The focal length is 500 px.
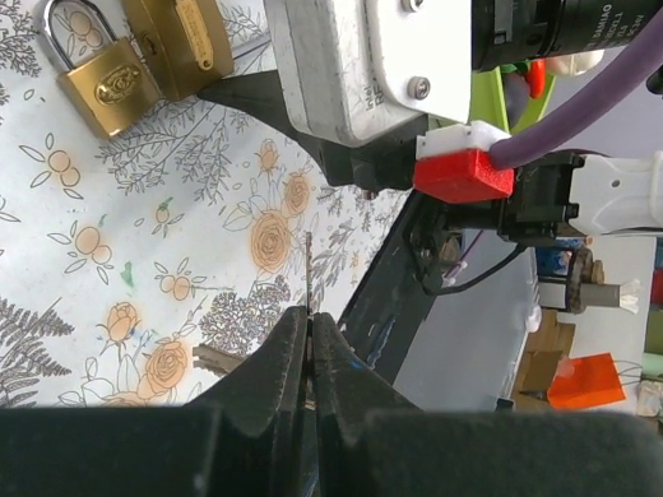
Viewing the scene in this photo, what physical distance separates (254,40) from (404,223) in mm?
250

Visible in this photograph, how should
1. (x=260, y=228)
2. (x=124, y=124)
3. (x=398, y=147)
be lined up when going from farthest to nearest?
1. (x=260, y=228)
2. (x=124, y=124)
3. (x=398, y=147)

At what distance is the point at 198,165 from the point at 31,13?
10.3 centimetres

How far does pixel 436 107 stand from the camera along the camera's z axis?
127 mm

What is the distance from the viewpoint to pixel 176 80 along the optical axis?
0.793ft

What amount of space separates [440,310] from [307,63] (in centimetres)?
51.0

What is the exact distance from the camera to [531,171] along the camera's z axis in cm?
47.4

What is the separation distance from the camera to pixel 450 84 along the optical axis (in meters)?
0.128

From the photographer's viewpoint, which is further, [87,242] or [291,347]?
[87,242]

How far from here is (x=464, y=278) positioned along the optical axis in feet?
2.140

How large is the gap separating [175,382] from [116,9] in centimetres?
19.0

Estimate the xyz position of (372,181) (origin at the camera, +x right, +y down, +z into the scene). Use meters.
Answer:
(0.011, -0.018, 0.137)

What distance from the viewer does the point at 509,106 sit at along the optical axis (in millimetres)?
521

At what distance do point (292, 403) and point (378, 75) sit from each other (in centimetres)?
7.5

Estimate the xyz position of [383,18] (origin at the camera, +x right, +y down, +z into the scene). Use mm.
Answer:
(11, -49, 107)

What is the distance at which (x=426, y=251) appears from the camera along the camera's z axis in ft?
1.735

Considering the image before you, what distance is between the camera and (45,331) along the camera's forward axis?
8.23 inches

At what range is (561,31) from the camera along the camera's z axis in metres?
0.184

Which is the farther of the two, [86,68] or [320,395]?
[86,68]

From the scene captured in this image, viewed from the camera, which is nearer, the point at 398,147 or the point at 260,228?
the point at 398,147

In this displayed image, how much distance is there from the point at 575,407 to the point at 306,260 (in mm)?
2021

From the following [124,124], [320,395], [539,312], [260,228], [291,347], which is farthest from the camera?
[539,312]

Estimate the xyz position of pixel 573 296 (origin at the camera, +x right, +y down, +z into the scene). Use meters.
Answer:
(1.139, 0.226, 2.384)
